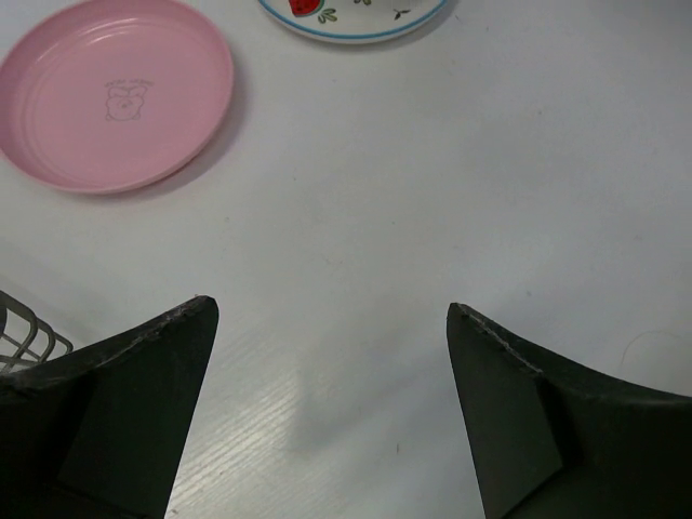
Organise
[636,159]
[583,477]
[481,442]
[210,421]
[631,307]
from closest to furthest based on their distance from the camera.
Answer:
1. [583,477]
2. [481,442]
3. [210,421]
4. [631,307]
5. [636,159]

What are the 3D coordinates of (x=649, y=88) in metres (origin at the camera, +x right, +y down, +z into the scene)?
(0.267, -0.155, 0.370)

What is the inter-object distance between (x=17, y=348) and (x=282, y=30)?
0.342 metres

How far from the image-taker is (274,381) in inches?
11.51

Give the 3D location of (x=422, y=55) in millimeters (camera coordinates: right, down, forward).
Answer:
(69, -189, 383)

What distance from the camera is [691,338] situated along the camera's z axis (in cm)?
29.8

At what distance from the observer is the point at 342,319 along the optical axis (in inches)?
12.05

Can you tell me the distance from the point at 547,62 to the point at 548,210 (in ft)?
0.491

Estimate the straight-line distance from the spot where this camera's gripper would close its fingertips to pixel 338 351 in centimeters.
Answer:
15.6

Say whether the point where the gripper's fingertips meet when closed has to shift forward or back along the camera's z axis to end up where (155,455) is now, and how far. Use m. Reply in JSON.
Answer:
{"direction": "back", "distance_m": 0.044}

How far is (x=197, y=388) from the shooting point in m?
0.135

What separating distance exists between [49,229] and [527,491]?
14.65 inches

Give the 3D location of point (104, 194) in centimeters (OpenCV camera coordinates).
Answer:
(-18.4, -5.3, 32.1)

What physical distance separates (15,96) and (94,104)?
0.062 meters

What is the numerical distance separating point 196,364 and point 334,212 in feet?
0.709

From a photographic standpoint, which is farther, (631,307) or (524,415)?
(631,307)

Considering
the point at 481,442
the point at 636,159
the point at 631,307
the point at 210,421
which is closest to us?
the point at 481,442

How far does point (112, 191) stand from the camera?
0.321 meters

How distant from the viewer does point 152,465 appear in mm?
104

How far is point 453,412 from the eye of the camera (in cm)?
28.5

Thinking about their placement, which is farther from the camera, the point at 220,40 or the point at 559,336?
the point at 220,40

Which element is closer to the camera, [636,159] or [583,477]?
[583,477]

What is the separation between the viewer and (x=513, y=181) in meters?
0.341

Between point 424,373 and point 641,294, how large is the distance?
0.173m

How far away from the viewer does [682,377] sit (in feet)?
0.951

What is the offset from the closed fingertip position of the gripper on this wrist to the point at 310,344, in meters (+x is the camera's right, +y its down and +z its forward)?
(-0.019, 0.040, 0.151)

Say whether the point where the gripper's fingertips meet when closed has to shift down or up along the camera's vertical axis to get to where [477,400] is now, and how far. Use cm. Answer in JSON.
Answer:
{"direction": "down", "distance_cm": 2.0}
